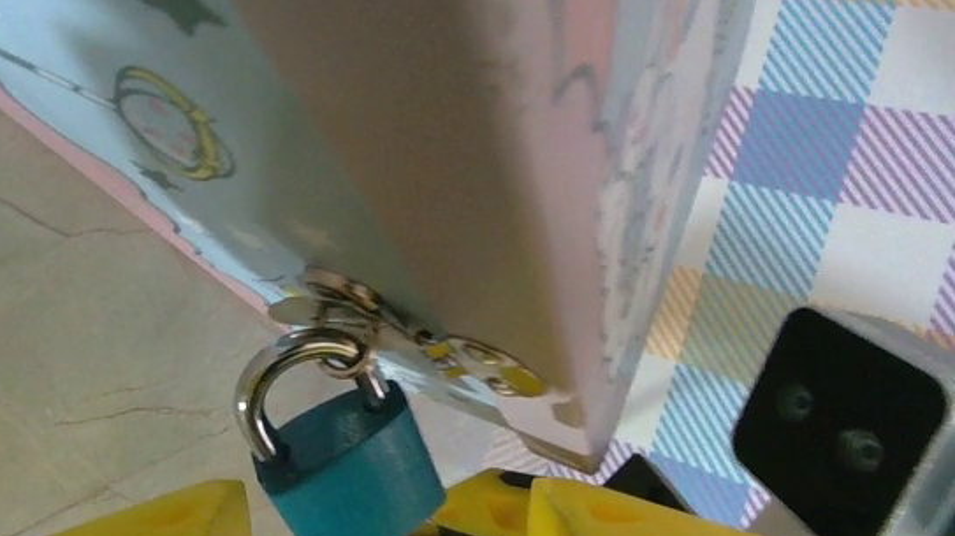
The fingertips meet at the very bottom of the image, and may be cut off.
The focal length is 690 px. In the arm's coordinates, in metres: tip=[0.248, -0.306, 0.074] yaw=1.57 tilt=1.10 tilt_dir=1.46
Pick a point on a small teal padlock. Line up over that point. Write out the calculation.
Small teal padlock: at (352, 475)
Where the gripper would land: (305, 480)
Gap right in the picture ≈ 0.004 m
Gap up in the picture ≈ -0.002 m
Picture right, in the arm's axes = (cos(yaw), sin(yaw)) = (cos(1.57), sin(1.57)) = (0.001, 1.000)
Picture up, in the arm's axes = (-sin(yaw), cos(yaw)) = (-1.000, 0.001)
Move = gap right · picture right + gap up · picture up = 0.004 · (0.001, 1.000) + (-0.002) · (-1.000, 0.001) = (0.002, 0.004) m
Goal = tip + move = (0.248, -0.306) + (0.002, 0.004) = (0.250, -0.302) m
Length of the move = √(0.002² + 0.004²) = 0.004 m
Lined up to begin with (within 0.02 m)? 0.004 < 0.02, so yes
